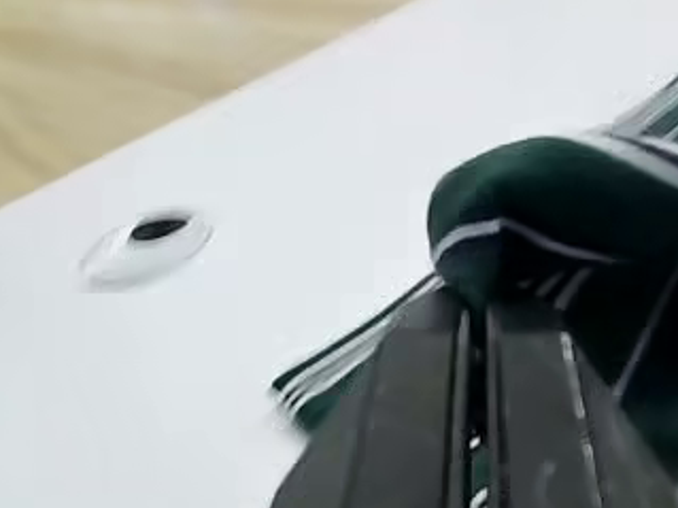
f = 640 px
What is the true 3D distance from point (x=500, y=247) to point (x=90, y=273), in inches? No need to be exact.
10 in
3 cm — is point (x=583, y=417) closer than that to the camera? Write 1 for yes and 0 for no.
0
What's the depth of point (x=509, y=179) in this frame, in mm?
84 mm
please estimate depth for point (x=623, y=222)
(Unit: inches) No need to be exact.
3 in
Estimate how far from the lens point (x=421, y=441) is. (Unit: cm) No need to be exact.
6 cm
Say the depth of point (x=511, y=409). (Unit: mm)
66 mm
